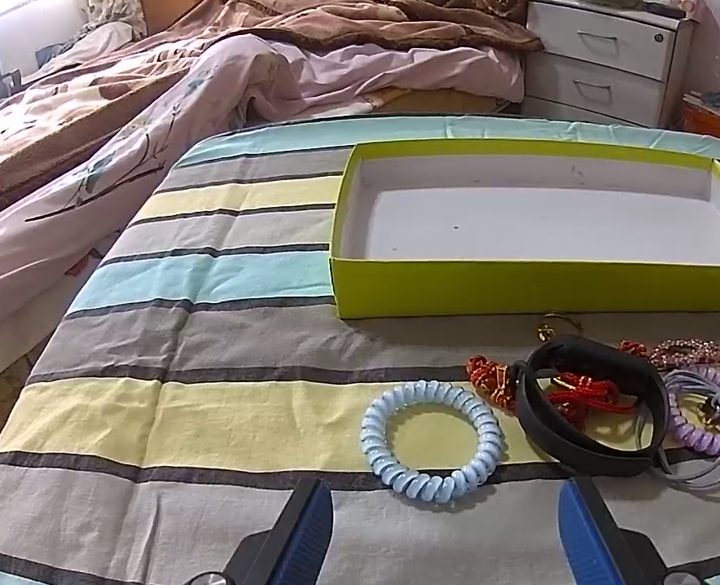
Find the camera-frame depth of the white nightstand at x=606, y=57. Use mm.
Around 1058 millimetres.

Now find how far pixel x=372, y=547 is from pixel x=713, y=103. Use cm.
About 161.2 centimetres, straight-line.

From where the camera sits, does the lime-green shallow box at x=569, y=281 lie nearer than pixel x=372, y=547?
Nope.

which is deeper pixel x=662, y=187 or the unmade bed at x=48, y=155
I think the unmade bed at x=48, y=155.

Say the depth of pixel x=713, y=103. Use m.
It's roughly 1.169 metres from the lens.

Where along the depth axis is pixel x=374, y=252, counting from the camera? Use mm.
288 millimetres or so.

